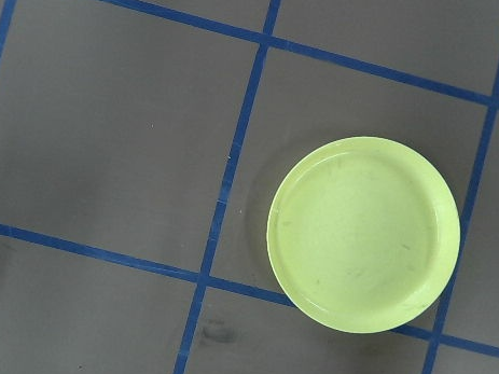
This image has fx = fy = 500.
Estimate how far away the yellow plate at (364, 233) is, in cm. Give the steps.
True span ≈ 18.5 cm
Edge pixels: (363, 137), (363, 333)
Span in the image = 333 − 137 = 196 px
Distance = focal length × true span ÷ span in the image = 500 × 18.5 ÷ 196 = 47.2 cm
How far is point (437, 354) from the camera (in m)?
0.489
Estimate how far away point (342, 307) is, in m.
0.478
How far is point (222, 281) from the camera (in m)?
0.478
